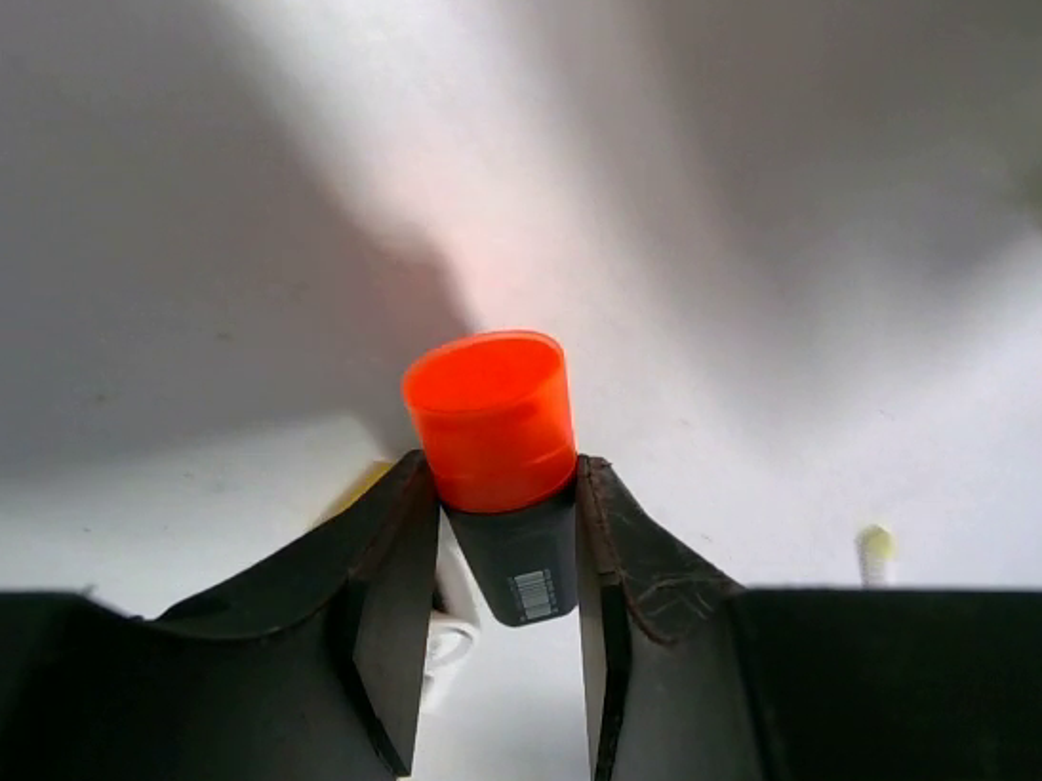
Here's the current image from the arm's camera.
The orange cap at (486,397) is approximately 2.6 cm in width.
